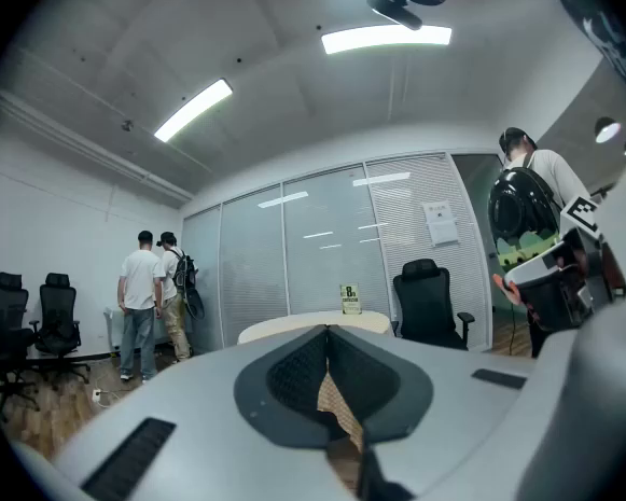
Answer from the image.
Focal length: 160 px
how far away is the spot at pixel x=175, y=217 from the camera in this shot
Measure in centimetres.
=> 263.7 centimetres
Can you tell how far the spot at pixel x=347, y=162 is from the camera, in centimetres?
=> 187.0 centimetres
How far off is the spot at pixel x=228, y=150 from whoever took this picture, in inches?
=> 102.7 inches
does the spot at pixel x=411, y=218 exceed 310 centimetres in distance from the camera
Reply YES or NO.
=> NO
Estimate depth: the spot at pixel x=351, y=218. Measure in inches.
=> 69.5 inches
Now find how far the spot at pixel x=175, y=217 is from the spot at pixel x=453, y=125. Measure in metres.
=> 5.003 metres
